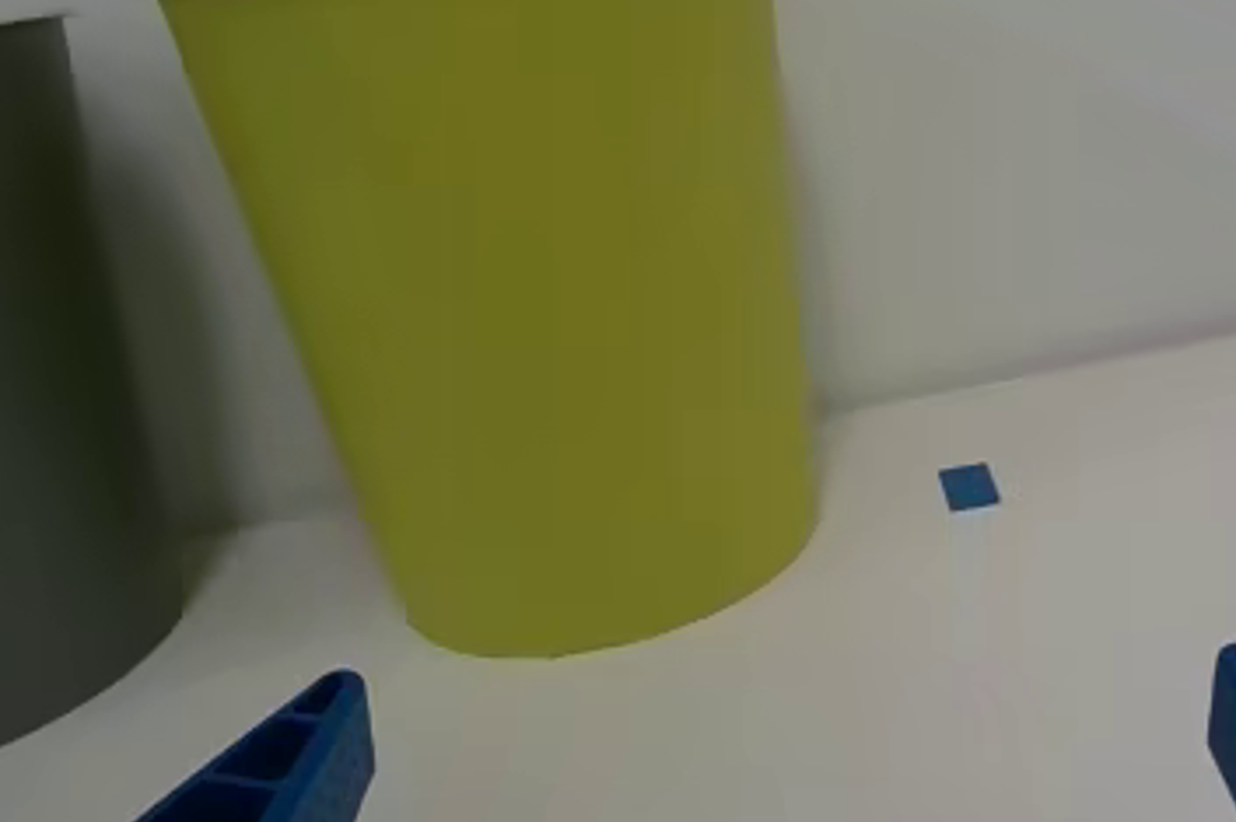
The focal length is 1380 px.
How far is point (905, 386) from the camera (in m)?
0.635
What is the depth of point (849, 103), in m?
0.587
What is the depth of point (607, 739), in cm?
39.7
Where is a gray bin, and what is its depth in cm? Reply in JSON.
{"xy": [26, 400], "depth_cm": 44.8}
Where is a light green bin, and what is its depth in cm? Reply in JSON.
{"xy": [523, 264], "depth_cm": 40.7}
